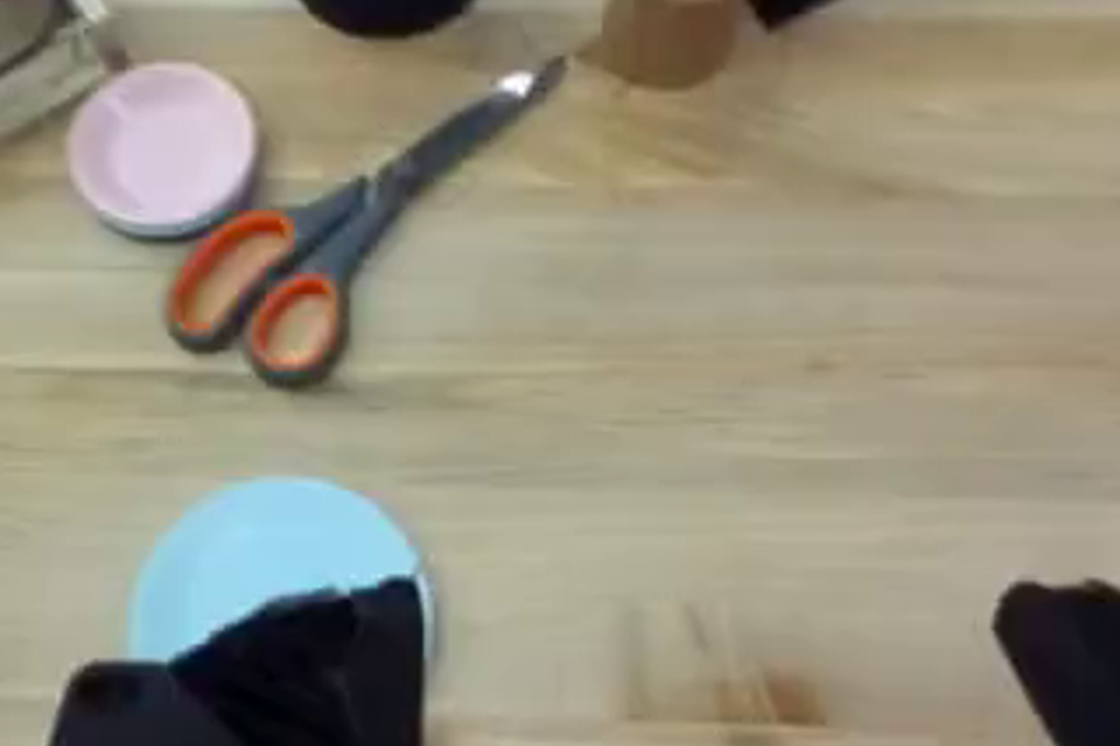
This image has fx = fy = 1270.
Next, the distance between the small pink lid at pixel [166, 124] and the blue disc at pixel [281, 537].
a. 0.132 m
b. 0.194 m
b
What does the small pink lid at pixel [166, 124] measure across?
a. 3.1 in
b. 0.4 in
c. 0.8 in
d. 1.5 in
a
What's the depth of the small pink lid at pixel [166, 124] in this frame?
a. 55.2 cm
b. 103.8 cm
a
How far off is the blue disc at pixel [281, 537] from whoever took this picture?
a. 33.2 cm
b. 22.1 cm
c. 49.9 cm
c
